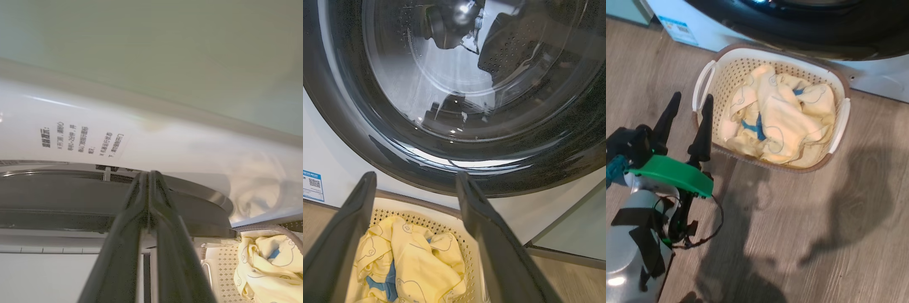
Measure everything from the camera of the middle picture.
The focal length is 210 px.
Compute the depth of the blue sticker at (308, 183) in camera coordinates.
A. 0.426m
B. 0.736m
A

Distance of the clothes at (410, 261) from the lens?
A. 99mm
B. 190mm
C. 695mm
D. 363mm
D

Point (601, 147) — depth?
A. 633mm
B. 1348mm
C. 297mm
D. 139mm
C

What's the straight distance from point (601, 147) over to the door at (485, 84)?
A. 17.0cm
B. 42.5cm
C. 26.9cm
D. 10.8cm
A

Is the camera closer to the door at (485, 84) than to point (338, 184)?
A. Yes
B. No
A

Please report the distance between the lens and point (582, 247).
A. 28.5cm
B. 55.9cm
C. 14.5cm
B

